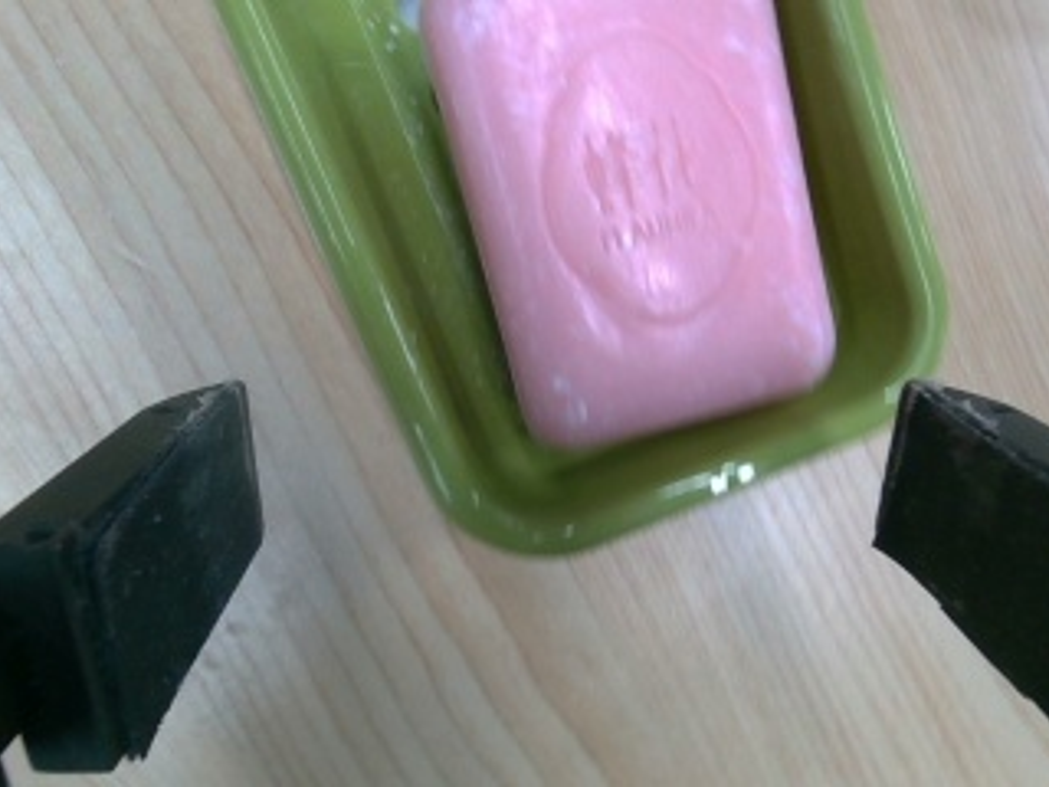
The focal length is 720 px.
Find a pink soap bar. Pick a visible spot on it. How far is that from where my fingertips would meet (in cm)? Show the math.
Where the fingertips would meet: pixel (586, 434), depth ≈ 11.2 cm
Pink soap bar: pixel (614, 100), depth ≈ 10.1 cm
Forward = object depth - fingertip depth = 10.1 - 11.2 = -1.1 cm
Right of the fingertips ≈ 0.3 cm
Down from the fingertips ≈ -4.8 cm
Straight-line distance = sqrt(forward^2 + right^2 + down^2) = sqrt((-1.1)^2 + 0.3^2 + (-4.8)^2) = 4.9 cm
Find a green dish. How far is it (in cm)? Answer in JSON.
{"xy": [539, 500], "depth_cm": 11.8}
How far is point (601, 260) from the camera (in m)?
0.104
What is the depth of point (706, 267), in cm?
10.5
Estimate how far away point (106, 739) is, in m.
0.063
